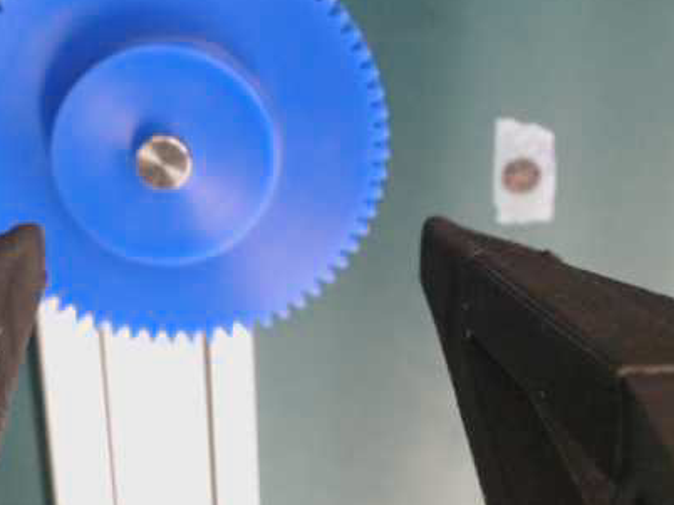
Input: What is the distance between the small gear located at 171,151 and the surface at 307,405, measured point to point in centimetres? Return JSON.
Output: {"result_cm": 14.3}
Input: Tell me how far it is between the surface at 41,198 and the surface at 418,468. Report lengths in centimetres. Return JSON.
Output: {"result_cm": 17.4}
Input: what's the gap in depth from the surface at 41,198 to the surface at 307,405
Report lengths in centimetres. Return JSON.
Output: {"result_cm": 10.7}
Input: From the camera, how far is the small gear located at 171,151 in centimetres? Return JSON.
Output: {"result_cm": 23.1}
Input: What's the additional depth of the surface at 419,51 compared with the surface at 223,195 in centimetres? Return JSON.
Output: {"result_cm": 7.3}
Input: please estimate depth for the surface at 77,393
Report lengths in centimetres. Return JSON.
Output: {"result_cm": 32.0}
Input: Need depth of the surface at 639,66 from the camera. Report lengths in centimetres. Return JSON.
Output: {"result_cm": 31.6}
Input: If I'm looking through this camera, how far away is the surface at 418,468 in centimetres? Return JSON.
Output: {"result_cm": 36.3}
